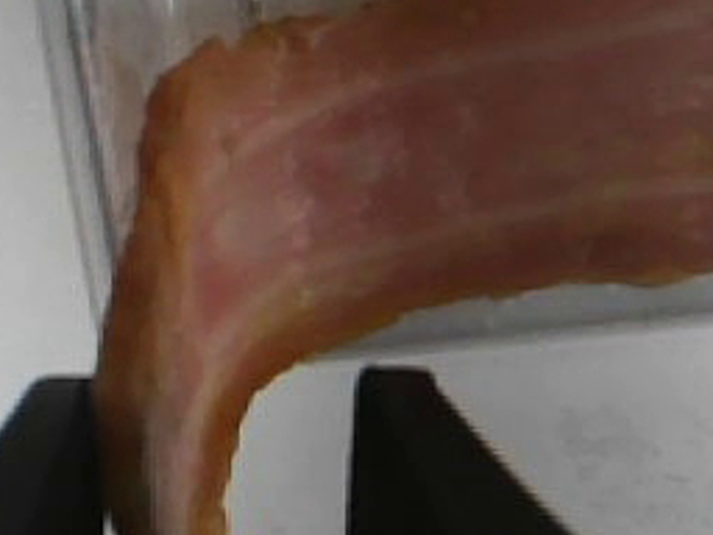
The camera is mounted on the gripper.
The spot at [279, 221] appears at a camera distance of 16 cm.
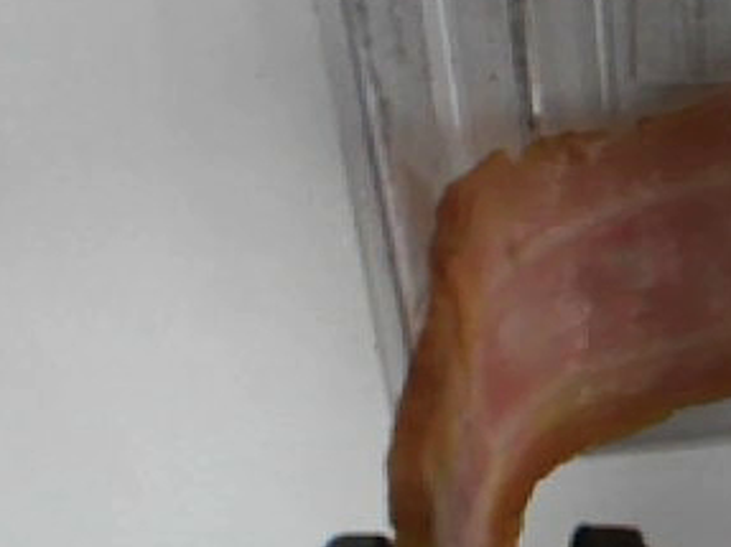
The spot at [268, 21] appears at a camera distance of 16 cm.
